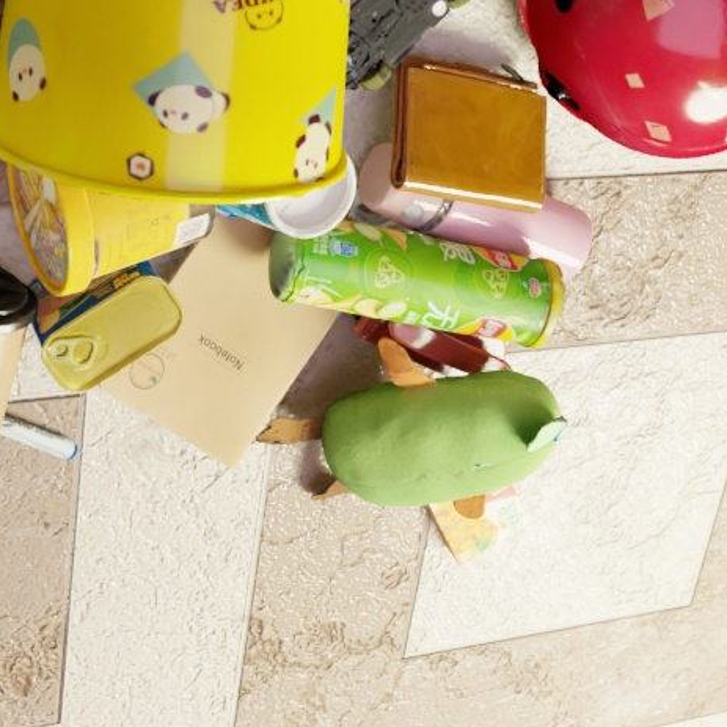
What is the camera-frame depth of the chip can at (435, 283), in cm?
109.0
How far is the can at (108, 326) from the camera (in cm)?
103.8
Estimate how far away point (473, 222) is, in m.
1.108
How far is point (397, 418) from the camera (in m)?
1.117
